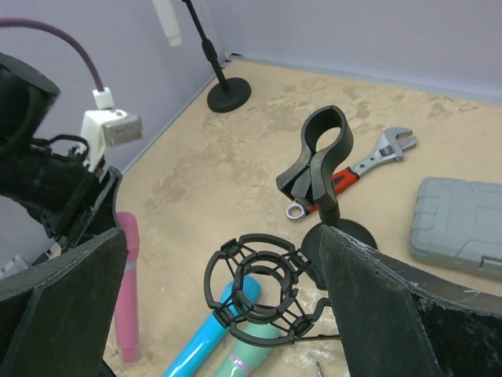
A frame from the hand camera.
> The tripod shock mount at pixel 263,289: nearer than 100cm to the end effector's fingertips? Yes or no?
yes
